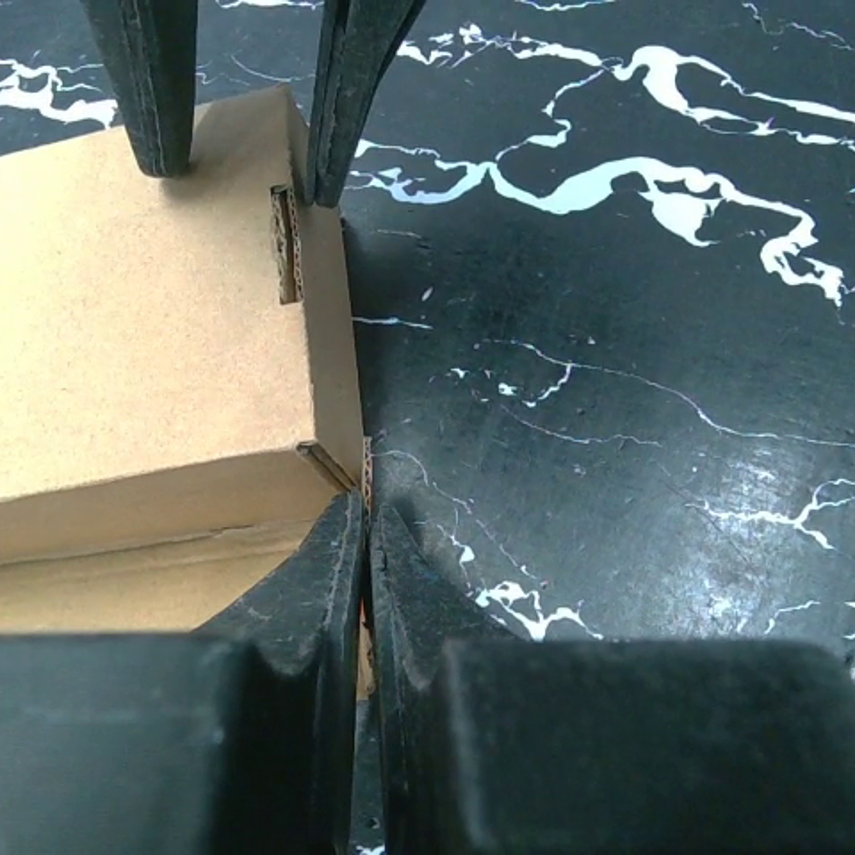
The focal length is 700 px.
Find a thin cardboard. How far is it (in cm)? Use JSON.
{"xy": [84, 357], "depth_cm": 14.8}
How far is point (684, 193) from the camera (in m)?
0.191
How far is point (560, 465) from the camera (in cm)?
17.4
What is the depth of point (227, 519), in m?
0.168
